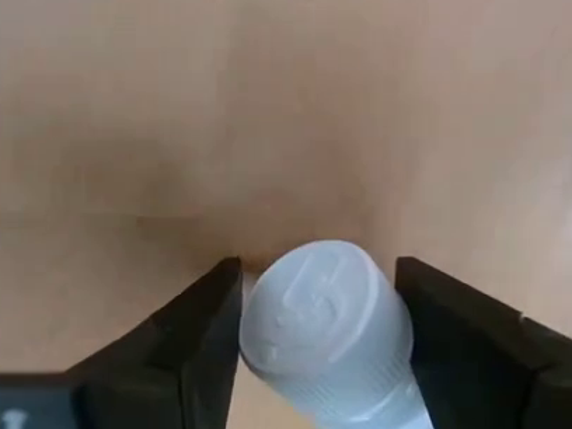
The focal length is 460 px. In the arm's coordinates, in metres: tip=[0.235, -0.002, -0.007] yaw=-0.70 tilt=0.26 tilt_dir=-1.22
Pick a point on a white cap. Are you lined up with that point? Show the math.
White cap: pixel (324, 330)
Where the gripper would land: (311, 288)
Gap right in the image ≈ -0.005 m (as if seen from straight overhead; perspective puts the point's pixel right of the landing spot)
Gap up in the image ≈ 0.009 m (as if seen from straight overhead; perspective puts the point's pixel below the landing spot)
Image right, in the arm's axes = (cos(yaw), sin(yaw)) = (cos(-0.70), sin(-0.70)) = (0.765, -0.644)
Image up, in the arm's axes = (-sin(yaw), cos(yaw)) = (0.644, 0.765)
Move = gap right × image right + gap up × image up = -0.005 × (0.765, -0.644) + 0.009 × (0.644, 0.765) = (0.002, 0.010) m
Goal = tip + move = (0.235, -0.002) + (0.002, 0.010) = (0.237, 0.008) m
Distance to move = √(0.002² + 0.010²) = 0.010 m
Lined up (within 0.02 m)? 0.010 < 0.02, so yes
